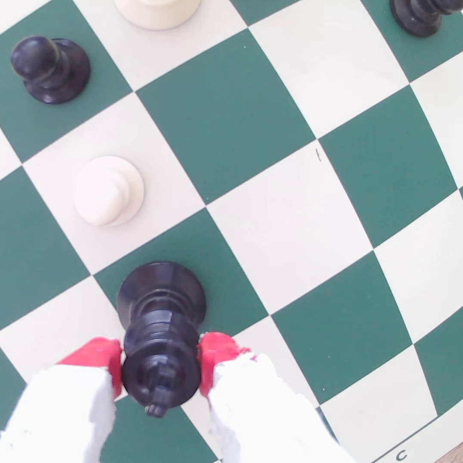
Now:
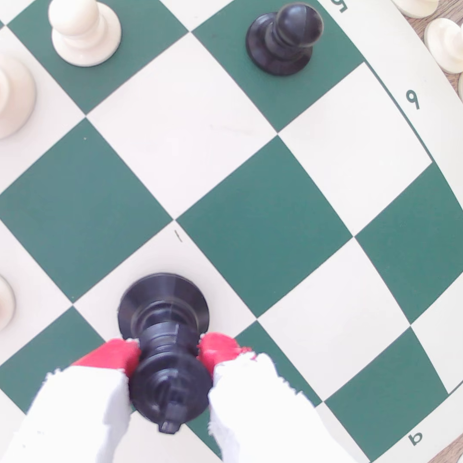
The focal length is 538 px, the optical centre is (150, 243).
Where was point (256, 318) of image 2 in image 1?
[373, 249]
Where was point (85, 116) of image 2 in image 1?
[247, 27]
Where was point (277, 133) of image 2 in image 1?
[409, 83]
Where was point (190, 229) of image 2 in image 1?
[329, 151]
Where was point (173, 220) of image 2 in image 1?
[316, 139]
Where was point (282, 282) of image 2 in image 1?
[398, 218]
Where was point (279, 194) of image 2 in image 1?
[406, 136]
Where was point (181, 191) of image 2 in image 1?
[327, 113]
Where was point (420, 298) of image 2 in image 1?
out of view
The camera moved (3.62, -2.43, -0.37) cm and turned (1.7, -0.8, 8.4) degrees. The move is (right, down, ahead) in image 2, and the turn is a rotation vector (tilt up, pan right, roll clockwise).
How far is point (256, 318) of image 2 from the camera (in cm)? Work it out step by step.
Match in image 1: (373, 249)
Lens distortion: too large to triangulate
Depth by eye ≈ 14.4 cm
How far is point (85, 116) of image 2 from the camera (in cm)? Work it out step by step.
Match in image 1: (247, 27)
Lens distortion: too large to triangulate
Depth by eye ≈ 13.5 cm
